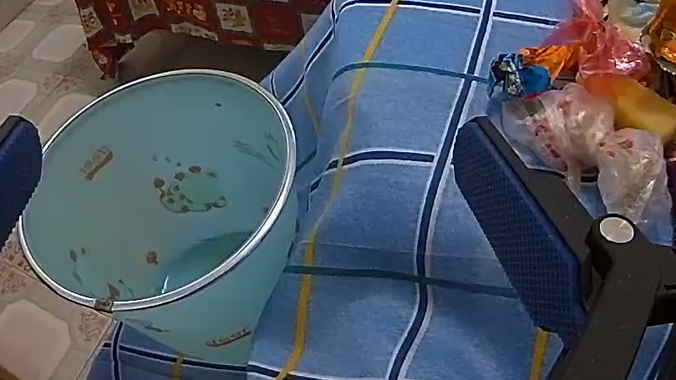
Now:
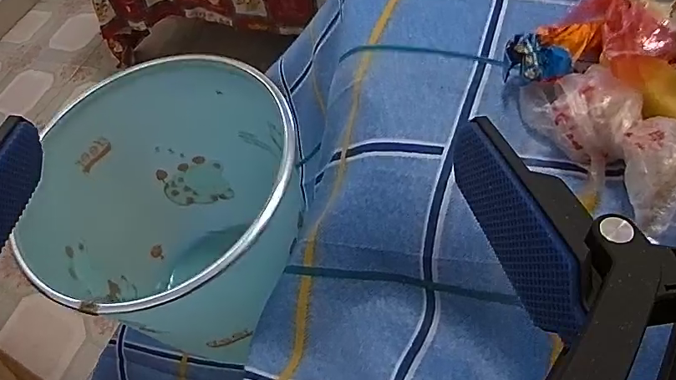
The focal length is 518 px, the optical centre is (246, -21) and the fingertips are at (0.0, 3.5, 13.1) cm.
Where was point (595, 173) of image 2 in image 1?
[572, 178]
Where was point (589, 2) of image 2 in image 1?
[567, 26]
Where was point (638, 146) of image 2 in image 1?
[610, 154]
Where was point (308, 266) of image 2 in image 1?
[308, 266]
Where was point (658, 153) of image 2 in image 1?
[627, 159]
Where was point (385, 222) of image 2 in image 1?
[380, 224]
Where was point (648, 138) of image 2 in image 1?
[618, 147]
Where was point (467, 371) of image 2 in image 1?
[458, 356]
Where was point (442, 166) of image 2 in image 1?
[433, 173]
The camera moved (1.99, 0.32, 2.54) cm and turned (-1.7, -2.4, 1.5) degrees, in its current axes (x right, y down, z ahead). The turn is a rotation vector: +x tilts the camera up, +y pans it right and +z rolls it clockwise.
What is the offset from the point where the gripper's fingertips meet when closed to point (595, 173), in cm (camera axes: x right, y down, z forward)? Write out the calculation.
In image 1: (572, 178)
Lens distortion: too large to triangulate
Depth by eye ≈ 21.0 cm
Right of the camera ≈ 18.2 cm
Down from the camera ≈ 10.1 cm
From the fingertips = (right, down, depth) - fingertips = (18.2, 10.1, 21.0) - (0.0, 3.5, 13.1) = (18.2, 6.6, 7.9) cm
Is that point where the fingertips would close? no
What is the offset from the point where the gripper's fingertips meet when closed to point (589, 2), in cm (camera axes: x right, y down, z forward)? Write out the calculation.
In image 1: (567, 26)
Lens distortion: too large to triangulate
Depth by eye ≈ 27.8 cm
Right of the camera ≈ 22.0 cm
Down from the camera ≈ 1.5 cm
From the fingertips = (right, down, depth) - fingertips = (22.0, 1.5, 27.8) - (0.0, 3.5, 13.1) = (22.0, -2.0, 14.7) cm
Is that point where the fingertips would close? no
